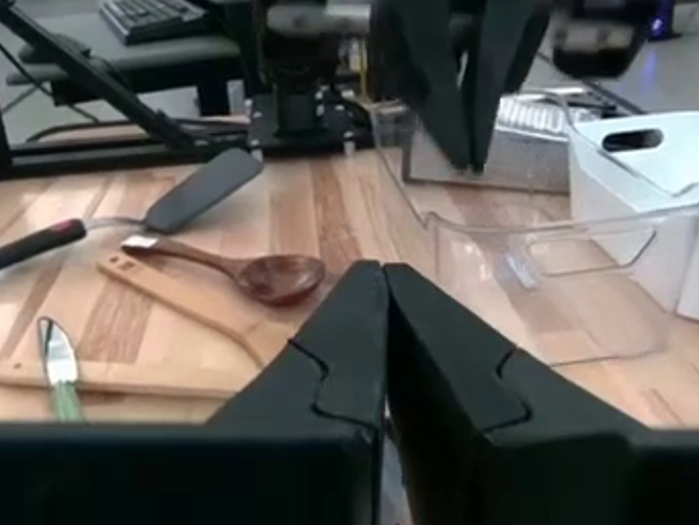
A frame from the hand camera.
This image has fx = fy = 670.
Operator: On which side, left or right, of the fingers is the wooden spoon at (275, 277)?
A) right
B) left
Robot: B
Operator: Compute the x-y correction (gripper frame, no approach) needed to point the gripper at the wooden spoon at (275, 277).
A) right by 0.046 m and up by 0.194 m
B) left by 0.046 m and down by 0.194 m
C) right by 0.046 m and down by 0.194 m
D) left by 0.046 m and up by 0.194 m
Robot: B
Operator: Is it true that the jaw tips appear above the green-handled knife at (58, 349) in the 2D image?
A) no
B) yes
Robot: B
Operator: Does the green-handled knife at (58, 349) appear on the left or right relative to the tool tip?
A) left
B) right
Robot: A
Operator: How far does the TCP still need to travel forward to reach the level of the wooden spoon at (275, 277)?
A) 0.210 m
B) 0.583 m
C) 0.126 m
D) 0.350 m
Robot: D
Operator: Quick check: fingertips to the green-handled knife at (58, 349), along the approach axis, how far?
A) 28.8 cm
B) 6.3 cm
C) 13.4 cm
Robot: A
